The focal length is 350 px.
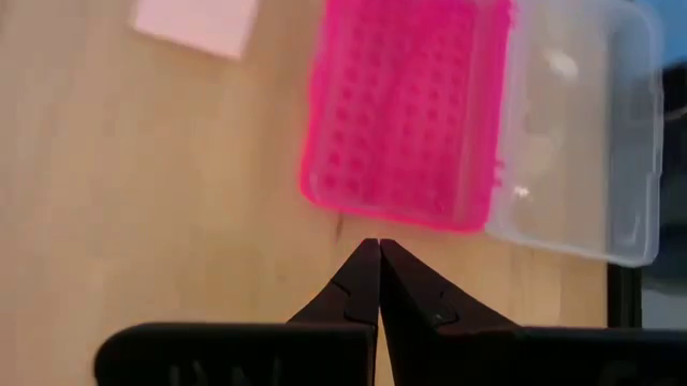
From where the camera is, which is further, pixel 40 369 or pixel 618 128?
pixel 618 128

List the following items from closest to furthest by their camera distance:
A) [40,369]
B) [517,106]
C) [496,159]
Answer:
[40,369] → [496,159] → [517,106]

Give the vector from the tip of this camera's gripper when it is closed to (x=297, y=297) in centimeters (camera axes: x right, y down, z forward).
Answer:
(-4.3, 5.0, 12.8)

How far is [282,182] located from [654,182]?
0.997ft

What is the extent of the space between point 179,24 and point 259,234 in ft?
0.52

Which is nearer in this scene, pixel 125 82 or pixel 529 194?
pixel 125 82

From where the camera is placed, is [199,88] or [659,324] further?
[659,324]

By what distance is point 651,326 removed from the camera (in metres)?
0.28

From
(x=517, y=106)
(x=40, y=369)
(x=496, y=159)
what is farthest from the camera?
(x=517, y=106)

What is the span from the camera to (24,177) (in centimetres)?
21.5

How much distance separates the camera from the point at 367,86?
0.864 feet

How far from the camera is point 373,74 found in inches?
10.45

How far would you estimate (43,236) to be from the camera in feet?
0.70

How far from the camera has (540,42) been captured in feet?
1.00

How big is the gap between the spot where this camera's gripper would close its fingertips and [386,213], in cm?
14.6

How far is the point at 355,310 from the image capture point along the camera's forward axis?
0.06 meters

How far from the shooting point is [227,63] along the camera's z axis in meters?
0.25

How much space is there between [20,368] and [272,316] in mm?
145

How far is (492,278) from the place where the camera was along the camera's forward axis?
268 mm

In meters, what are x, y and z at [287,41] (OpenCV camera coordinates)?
(-0.045, -0.116, 0.259)

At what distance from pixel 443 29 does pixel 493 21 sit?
0.146ft

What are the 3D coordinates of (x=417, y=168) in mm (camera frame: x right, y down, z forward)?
(53, -21, 264)

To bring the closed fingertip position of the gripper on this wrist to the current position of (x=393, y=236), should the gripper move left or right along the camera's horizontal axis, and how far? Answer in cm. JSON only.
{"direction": "right", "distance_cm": 2.4}

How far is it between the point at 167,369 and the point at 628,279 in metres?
0.36

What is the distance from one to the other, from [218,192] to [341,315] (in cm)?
19.7

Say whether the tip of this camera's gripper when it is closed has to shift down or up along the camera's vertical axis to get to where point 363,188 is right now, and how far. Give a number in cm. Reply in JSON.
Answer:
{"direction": "up", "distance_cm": 2.5}

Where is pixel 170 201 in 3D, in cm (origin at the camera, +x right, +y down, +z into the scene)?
(-11.7, 0.3, 23.0)
